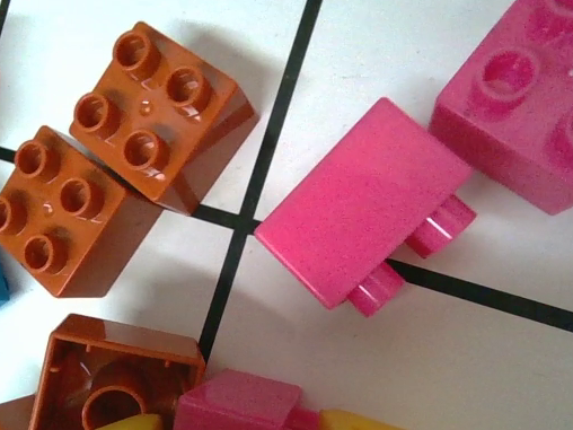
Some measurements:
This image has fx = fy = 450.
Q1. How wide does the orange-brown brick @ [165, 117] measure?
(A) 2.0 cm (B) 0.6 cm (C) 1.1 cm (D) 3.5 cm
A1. D

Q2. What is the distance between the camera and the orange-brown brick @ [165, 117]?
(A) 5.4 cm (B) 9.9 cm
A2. B

